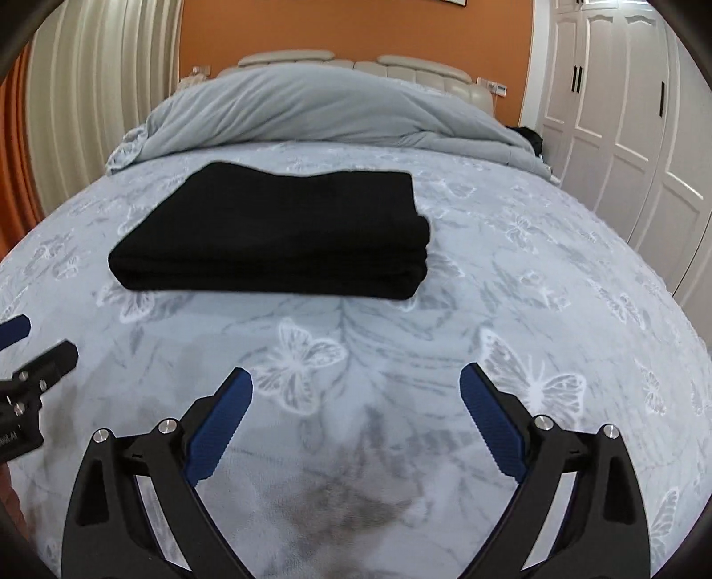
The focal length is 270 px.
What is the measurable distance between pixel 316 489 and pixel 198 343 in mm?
129

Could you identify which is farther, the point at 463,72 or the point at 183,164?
the point at 463,72

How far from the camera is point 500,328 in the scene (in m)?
0.208

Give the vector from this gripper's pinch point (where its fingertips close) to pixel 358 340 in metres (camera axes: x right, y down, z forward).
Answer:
(0.002, 0.000, 0.060)

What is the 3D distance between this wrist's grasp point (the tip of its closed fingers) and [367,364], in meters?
0.048

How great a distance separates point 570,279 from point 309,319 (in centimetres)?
33.2

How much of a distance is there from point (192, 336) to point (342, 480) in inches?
5.67

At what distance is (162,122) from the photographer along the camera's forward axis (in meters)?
0.623

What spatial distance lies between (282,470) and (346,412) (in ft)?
0.167

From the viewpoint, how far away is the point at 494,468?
11.9cm

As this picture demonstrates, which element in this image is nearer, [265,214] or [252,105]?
[265,214]

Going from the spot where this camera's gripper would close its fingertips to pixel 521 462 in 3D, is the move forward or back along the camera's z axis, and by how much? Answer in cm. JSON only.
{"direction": "back", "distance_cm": 7.2}

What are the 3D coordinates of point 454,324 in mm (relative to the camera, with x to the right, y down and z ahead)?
(80, 28, 208)

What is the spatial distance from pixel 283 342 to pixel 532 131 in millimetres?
2162

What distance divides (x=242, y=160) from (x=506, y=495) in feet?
2.349

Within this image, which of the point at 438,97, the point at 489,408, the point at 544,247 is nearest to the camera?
the point at 489,408

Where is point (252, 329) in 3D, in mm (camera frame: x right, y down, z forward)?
(-74, 29, 189)

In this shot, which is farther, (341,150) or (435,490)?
(341,150)

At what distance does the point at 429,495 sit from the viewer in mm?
110

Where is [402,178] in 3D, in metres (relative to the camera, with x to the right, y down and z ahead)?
(0.054, -0.123, 0.285)

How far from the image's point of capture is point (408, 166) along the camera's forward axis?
1.898 ft

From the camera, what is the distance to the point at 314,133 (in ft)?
2.361

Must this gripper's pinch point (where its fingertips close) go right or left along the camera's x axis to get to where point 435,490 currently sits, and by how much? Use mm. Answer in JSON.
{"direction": "right", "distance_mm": 42}

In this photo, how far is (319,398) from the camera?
15.3 centimetres

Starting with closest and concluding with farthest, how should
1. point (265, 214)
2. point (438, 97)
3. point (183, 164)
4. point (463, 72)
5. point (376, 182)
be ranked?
point (265, 214) < point (376, 182) < point (183, 164) < point (438, 97) < point (463, 72)

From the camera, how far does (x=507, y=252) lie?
0.312 m

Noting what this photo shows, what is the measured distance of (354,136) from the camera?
2.404 ft
